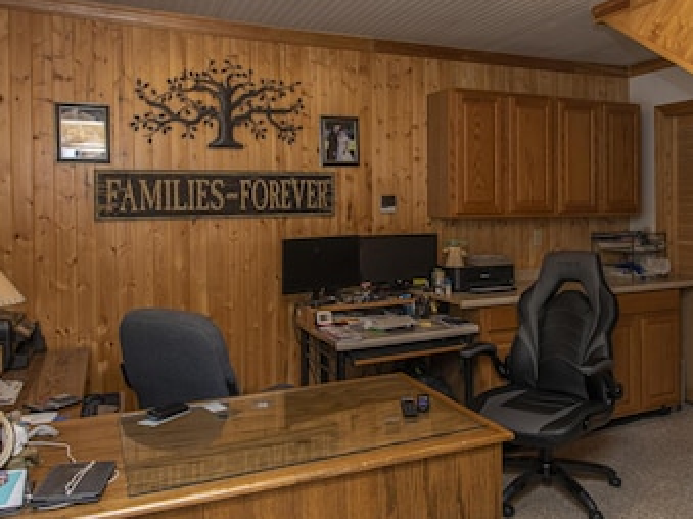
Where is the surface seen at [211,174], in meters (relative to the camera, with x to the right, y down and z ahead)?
(-0.79, -0.51, 3.71)

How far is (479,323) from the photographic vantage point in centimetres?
371

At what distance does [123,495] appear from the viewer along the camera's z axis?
154cm

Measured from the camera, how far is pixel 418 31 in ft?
12.7

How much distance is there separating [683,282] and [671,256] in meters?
0.39

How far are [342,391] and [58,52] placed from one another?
8.20ft

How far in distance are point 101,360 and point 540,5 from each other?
318cm

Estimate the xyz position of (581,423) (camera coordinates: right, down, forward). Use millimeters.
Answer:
(1102, 761, 2876)

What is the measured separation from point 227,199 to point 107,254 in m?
0.73

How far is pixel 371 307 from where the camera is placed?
150 inches

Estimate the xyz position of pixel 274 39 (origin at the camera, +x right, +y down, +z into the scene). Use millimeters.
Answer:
(-440, -1377, 3788)

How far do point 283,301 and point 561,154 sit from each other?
87.4 inches

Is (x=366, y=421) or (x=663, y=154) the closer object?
(x=366, y=421)

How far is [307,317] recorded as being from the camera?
148 inches

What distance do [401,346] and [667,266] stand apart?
2.39 meters

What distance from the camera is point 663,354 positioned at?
4.18m

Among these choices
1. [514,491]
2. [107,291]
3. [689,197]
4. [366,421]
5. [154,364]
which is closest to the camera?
[366,421]

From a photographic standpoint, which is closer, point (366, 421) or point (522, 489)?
point (366, 421)

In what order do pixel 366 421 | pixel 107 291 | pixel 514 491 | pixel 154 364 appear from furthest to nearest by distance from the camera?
1. pixel 107 291
2. pixel 514 491
3. pixel 154 364
4. pixel 366 421

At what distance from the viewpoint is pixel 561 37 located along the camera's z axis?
3957mm

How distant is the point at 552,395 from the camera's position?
3.15 m

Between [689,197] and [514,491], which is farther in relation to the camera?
[689,197]

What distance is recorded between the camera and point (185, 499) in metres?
1.52
